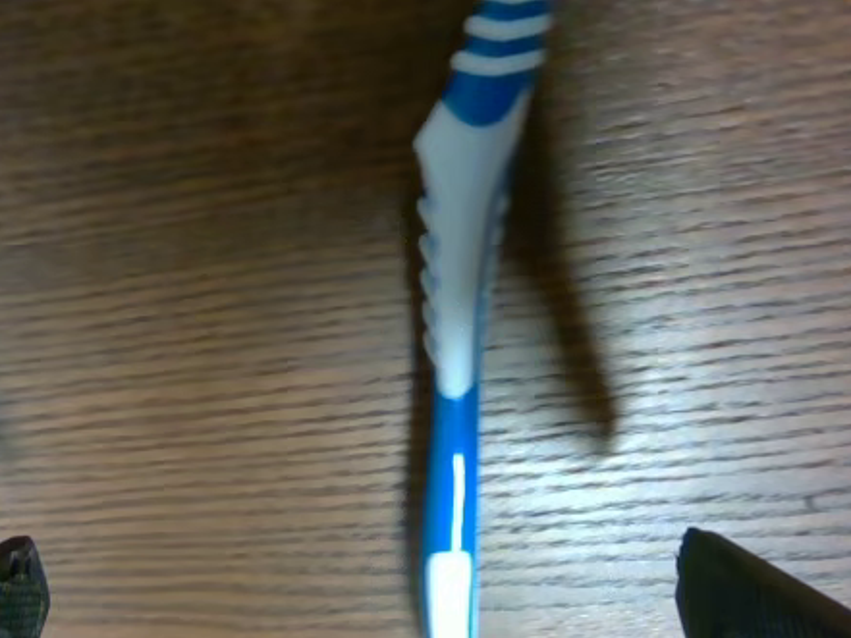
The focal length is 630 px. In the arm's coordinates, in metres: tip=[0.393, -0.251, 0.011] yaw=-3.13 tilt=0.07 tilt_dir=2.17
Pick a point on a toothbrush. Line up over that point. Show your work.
Toothbrush: at (471, 130)
Spot straight below the gripper: (339, 487)
Gap right in the picture ≈ 0.016 m
Gap up in the picture ≈ 0.063 m
Picture right, in the arm's axes = (cos(yaw), sin(yaw)) = (cos(-3.13), sin(-3.13)) = (-1.000, -0.012)
Picture up, in the arm's axes = (-sin(yaw), cos(yaw)) = (0.012, -1.000)
Move = gap right * picture right + gap up * picture up = 0.016 * (-1.000, -0.012) + 0.063 * (0.012, -1.000) = (-0.015, -0.063) m
Goal = tip + move = (0.393, -0.251) + (-0.015, -0.063) = (0.378, -0.314) m
Length of the move = sqrt((-0.015)^2 + (-0.063)^2) = 0.065 m
Already lined up (within 0.02 m)? 0.065 >= 0.02, so no
